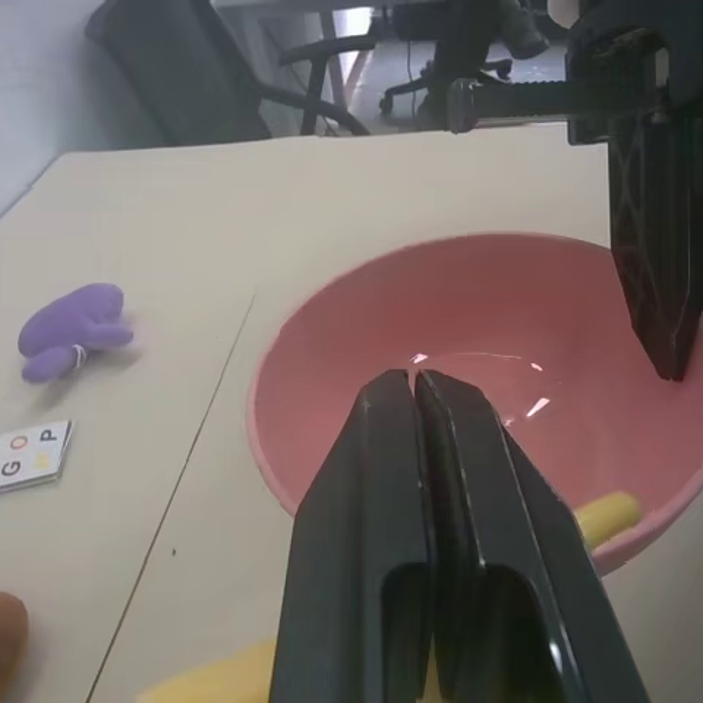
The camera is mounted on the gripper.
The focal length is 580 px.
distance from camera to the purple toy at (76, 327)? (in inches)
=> 19.8 in.
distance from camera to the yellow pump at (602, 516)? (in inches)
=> 4.2 in.
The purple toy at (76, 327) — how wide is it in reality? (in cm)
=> 9.5 cm.
